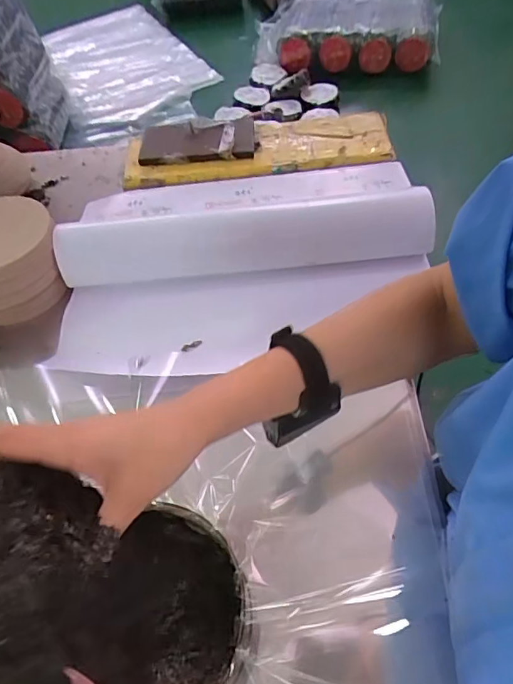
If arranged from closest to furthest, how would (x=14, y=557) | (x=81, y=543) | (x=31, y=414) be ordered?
1. (x=14, y=557)
2. (x=81, y=543)
3. (x=31, y=414)

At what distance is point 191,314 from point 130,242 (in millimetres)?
120

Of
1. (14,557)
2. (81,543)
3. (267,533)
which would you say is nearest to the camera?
(14,557)

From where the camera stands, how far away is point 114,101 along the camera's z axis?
2315 millimetres

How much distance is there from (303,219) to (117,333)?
0.279 meters

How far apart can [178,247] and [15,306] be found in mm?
221

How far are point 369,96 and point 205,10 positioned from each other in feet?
3.550

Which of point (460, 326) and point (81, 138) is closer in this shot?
point (460, 326)

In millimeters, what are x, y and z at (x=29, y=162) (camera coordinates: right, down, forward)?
(-393, -311, 885)

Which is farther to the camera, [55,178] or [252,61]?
[252,61]

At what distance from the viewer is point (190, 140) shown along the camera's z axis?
0.797 metres

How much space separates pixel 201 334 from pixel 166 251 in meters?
0.120

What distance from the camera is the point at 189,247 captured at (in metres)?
0.645

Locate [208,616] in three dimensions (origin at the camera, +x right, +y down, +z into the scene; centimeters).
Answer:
(-4.0, 22.7, 39.5)

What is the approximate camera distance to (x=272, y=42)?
6.890ft

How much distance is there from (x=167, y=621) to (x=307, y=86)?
1.998 m

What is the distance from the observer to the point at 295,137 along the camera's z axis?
2.622 feet

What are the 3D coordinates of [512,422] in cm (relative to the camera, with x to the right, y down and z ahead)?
(13.8, 4.4, 25.6)

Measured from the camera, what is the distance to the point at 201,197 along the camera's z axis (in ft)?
2.439

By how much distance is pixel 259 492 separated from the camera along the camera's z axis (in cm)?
53.6

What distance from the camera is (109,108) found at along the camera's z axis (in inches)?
89.30

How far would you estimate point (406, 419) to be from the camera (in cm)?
59.2

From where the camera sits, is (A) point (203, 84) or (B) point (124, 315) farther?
(A) point (203, 84)
